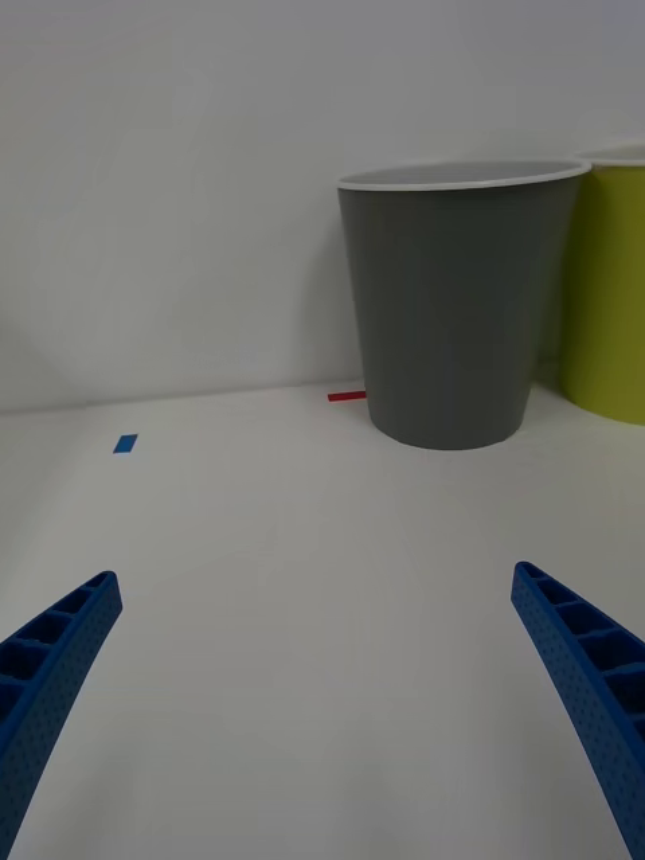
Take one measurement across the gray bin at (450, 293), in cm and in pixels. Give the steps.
True size ≈ 28.5 cm
Edges: (463, 163), (469, 448)
Size in pixels = √((469 − 463)² + (448 − 163)²) = 285 px
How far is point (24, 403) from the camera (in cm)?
63.4
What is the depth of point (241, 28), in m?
0.466
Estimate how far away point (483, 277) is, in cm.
39.4
